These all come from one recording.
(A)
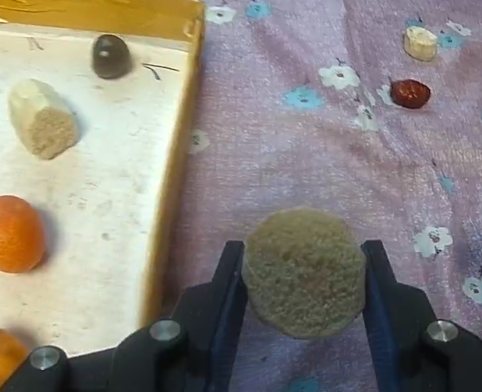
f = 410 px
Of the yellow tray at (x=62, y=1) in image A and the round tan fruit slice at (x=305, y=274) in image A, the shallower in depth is the round tan fruit slice.
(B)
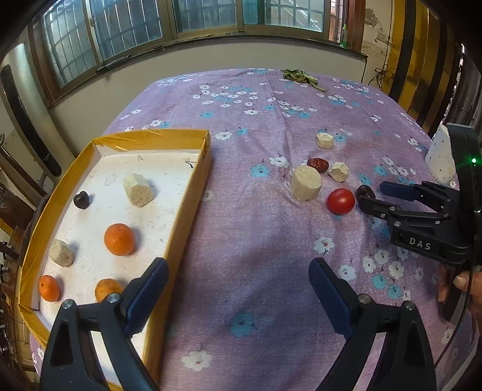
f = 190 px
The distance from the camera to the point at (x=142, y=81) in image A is 24 centimetres.
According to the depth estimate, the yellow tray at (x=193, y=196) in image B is 18 centimetres from the camera.
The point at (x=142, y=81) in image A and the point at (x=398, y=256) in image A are 18 centimetres apart.
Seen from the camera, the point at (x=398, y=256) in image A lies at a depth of 20 centimetres.
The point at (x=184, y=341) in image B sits 13 centimetres from the camera.
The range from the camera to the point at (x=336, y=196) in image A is 21 centimetres.
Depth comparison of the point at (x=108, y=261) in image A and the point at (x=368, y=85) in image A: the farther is the point at (x=368, y=85) in image A.
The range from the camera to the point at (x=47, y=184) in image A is 20 centimetres.
